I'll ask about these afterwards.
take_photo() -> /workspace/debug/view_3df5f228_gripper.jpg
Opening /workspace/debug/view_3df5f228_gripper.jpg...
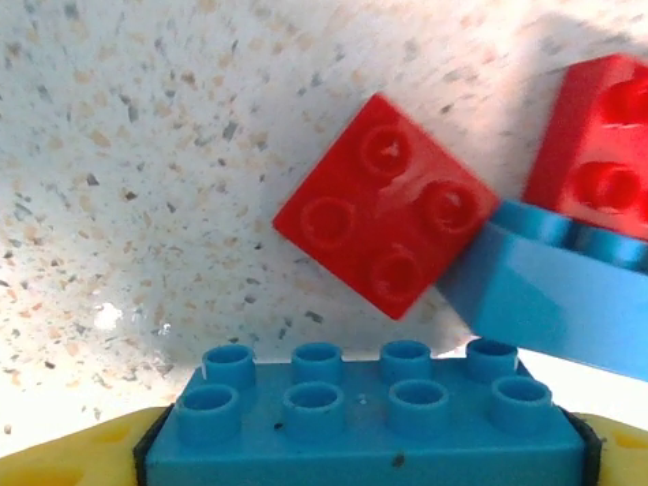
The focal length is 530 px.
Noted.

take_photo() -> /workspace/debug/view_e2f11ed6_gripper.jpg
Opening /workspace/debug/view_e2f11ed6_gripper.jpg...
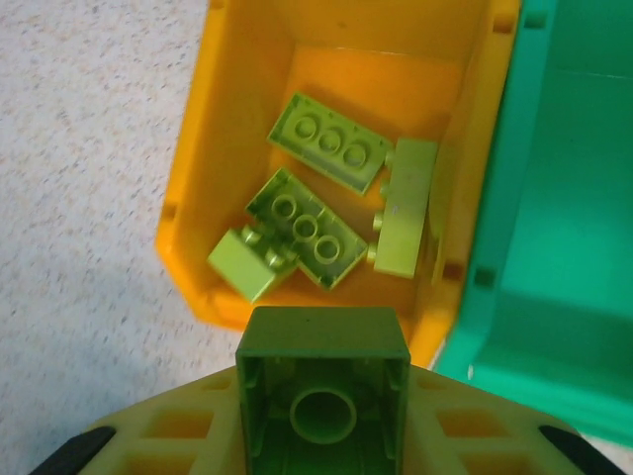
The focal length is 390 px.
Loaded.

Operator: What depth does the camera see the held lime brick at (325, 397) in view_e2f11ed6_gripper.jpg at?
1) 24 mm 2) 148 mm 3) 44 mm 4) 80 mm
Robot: 4
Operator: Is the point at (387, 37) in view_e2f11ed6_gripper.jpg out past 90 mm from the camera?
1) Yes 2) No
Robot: 1
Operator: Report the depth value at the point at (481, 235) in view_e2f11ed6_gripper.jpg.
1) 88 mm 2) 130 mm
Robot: 2
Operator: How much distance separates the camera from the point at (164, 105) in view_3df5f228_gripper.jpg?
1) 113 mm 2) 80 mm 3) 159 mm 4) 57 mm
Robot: 1
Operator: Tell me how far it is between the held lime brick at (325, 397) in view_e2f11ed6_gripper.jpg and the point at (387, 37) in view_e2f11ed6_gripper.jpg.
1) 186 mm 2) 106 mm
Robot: 1
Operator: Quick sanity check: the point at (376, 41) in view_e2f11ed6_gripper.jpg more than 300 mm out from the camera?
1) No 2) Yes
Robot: 1
